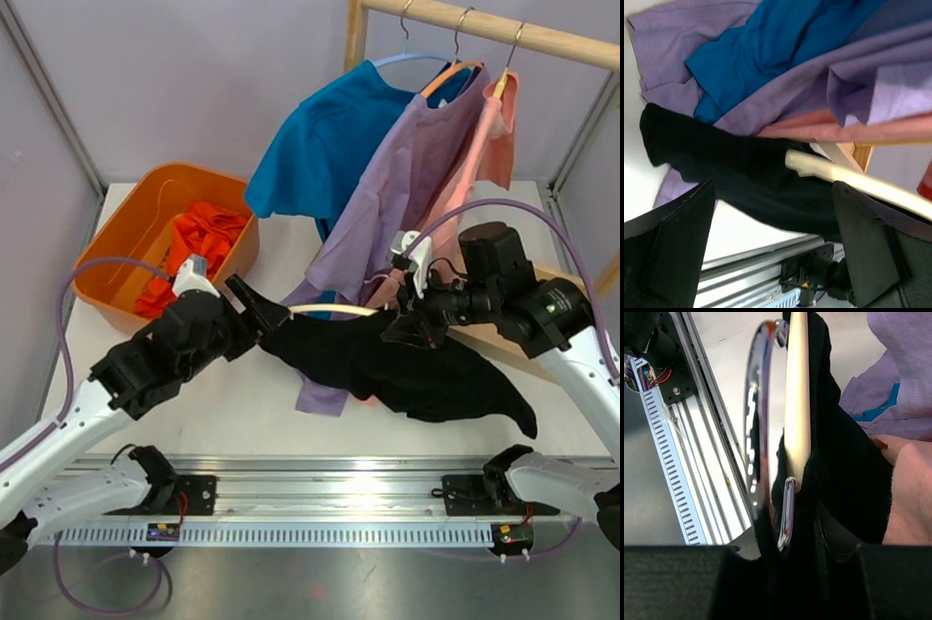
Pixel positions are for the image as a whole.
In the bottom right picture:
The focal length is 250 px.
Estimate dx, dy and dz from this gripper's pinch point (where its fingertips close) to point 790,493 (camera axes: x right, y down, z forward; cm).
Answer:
(-0.7, -1.0, -4.3)

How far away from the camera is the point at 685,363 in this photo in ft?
1.69

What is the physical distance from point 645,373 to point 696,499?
28.9 centimetres

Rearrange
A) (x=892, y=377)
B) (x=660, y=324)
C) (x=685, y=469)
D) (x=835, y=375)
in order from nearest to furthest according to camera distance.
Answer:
(x=892, y=377), (x=835, y=375), (x=685, y=469), (x=660, y=324)

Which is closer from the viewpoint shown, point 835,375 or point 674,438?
point 835,375

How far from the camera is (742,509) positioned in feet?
1.48

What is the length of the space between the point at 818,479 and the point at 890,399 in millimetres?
338

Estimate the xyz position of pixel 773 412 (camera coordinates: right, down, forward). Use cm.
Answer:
(-0.8, -9.7, 46.0)

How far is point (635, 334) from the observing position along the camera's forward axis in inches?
16.21

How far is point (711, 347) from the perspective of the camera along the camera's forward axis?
1.683 ft

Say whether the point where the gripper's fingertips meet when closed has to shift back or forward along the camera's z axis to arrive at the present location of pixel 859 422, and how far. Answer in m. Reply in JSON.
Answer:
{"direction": "forward", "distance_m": 0.244}

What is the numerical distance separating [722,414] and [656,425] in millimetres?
140

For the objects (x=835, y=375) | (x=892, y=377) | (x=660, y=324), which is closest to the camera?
(x=892, y=377)

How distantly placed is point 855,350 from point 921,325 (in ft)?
1.07

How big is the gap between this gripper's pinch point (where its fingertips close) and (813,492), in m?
0.04

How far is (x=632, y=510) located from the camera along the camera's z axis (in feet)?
1.66

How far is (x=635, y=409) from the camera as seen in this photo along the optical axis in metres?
0.54

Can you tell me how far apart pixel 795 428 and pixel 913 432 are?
0.758 ft

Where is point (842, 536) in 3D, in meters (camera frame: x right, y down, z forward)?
(0.022, 0.024, 0.084)

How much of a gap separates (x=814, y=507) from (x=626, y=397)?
0.57 meters

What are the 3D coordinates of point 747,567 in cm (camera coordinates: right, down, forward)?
(-0.5, 1.8, 4.6)

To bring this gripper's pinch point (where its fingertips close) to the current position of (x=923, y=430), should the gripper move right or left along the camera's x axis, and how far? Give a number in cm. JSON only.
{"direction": "right", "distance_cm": 15.7}

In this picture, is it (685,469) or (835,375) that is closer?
(835,375)

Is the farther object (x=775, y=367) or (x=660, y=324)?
(x=660, y=324)

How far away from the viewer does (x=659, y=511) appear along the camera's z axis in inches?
19.36

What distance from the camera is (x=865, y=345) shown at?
0.43 metres

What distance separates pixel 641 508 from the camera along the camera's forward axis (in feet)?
1.65
